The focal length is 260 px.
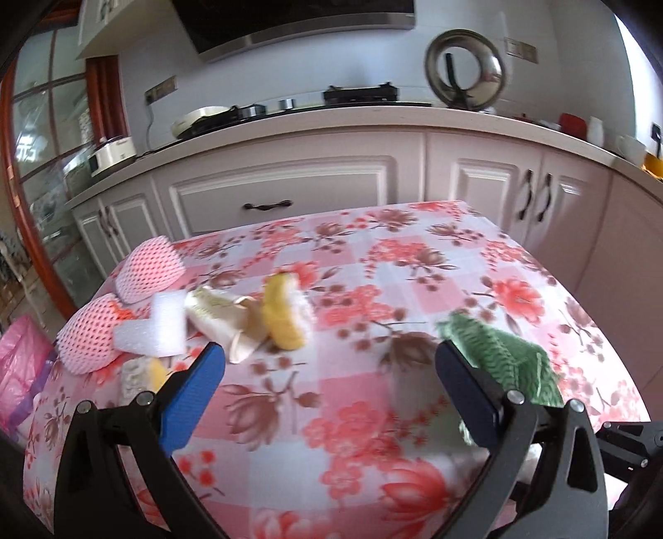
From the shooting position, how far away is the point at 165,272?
32.1 centimetres

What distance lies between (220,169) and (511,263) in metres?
0.63

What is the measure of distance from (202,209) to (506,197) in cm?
78.4

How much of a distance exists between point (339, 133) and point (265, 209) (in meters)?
0.25

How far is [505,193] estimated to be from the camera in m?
0.47

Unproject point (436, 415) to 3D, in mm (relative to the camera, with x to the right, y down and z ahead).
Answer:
(82, 111, 164)

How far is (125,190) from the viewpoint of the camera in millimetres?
619

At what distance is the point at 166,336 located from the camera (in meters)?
0.20

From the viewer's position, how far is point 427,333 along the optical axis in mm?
231

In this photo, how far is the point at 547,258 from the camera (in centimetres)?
53.1

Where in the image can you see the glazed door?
[46,137]

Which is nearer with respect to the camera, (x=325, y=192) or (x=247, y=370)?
(x=247, y=370)

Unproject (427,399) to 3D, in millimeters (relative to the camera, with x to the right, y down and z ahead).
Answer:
(77, 102, 177)

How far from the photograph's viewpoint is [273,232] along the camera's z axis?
1.462 ft

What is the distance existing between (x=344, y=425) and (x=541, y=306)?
0.26 meters

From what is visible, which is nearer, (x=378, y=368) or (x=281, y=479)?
(x=281, y=479)

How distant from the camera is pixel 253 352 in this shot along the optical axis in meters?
0.23

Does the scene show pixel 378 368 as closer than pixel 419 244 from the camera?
Yes
